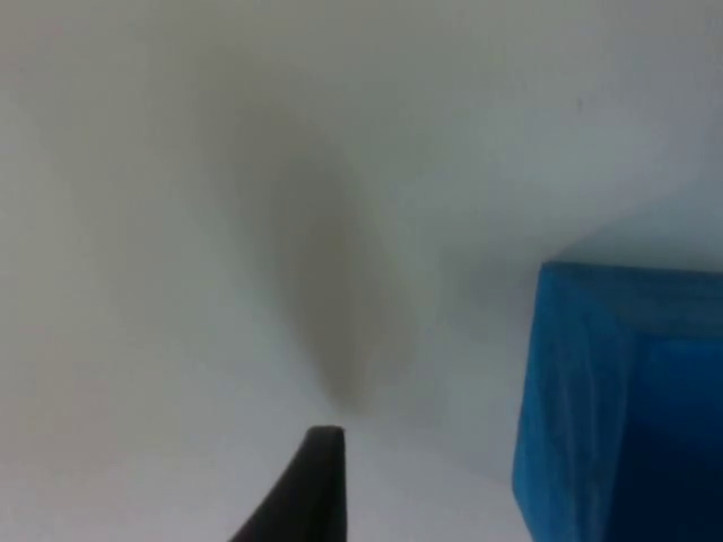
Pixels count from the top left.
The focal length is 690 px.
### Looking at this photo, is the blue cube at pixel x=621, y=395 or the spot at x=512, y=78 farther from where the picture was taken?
the spot at x=512, y=78

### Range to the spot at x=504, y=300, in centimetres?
14.0 centimetres

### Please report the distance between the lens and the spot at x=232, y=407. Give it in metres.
0.145 metres

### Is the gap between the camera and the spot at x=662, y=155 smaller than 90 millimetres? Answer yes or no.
no

